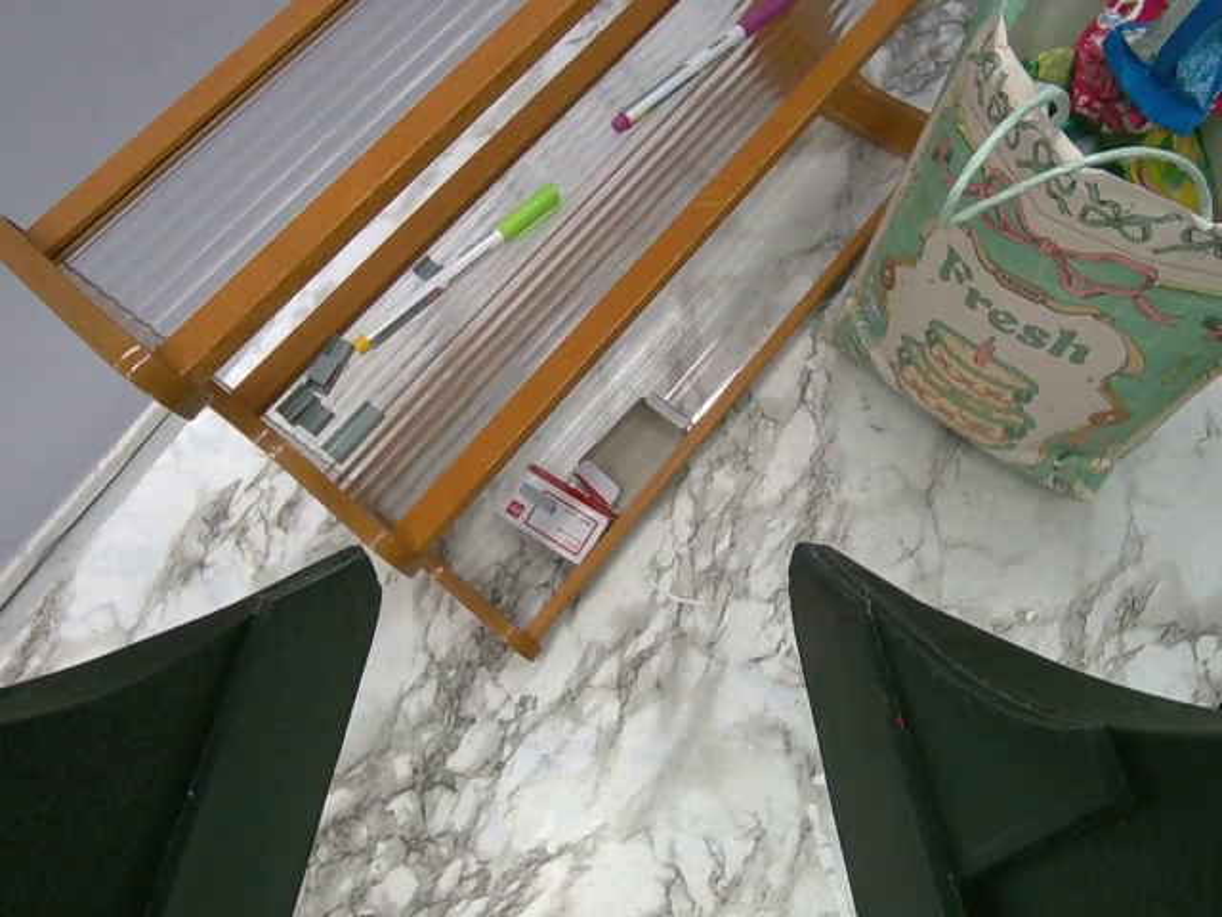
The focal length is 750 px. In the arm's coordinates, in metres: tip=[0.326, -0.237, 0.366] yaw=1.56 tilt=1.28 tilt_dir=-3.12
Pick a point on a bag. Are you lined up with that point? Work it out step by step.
Bag: pixel (1037, 297)
Going straight down, the gripper lands at: (667, 716)
Gap right in the picture ≈ 0.182 m
Gap up in the picture ≈ 0.159 m
Picture right, in the arm's axes = (cos(yaw), sin(yaw)) = (cos(1.56), sin(1.56)) = (0.011, 1.000)
Picture up, in the arm's axes = (-sin(yaw), cos(yaw)) = (-1.000, 0.011)
Move = gap right * picture right + gap up * picture up = 0.182 * (0.011, 1.000) + 0.159 * (-1.000, 0.011) = (-0.157, 0.184) m
New position = tip + move = (0.326, -0.237) + (-0.157, 0.184) = (0.169, -0.053) m
Length of the move = sqrt((-0.157)^2 + 0.184^2) = 0.242 m
Lined up (within 0.02 m)? 0.242 >= 0.02, so no
